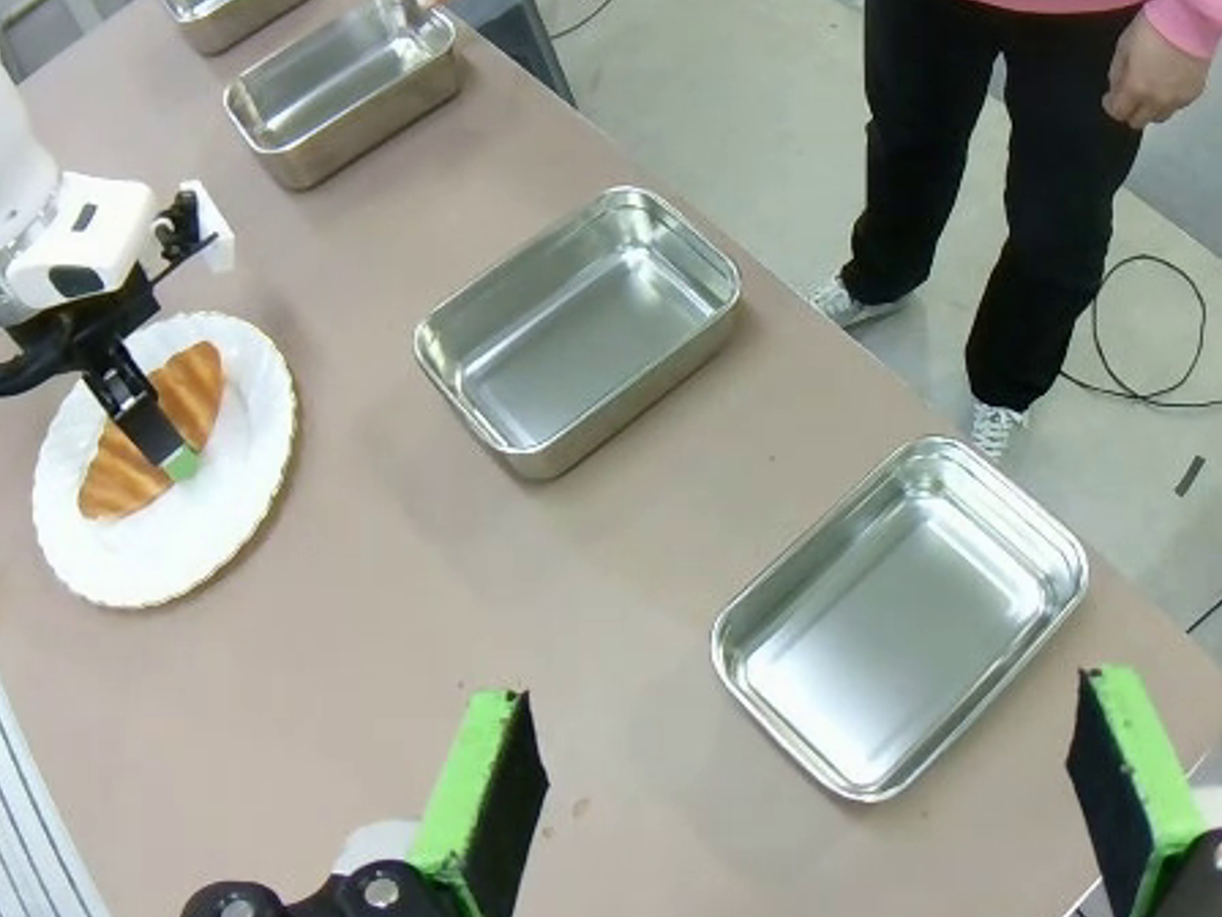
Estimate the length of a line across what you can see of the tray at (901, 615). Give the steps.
Physical span ≈ 13.2 cm
Edge pixels: (814, 527), (988, 700)
Span in pixels = √((988 - 814)² + (700 - 527)²) = 245 px
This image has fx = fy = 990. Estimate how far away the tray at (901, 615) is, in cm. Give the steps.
Depth = focal length × physical span / span in pixels = 990 × 13.2 / 245 = 53.3 cm
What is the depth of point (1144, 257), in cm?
180.5
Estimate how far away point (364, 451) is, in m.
0.60
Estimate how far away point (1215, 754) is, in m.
1.35
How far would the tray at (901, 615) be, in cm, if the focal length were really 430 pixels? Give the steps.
Depth = focal length × physical span / span in pixels = 430 × 13.2 / 245 = 23.2 cm
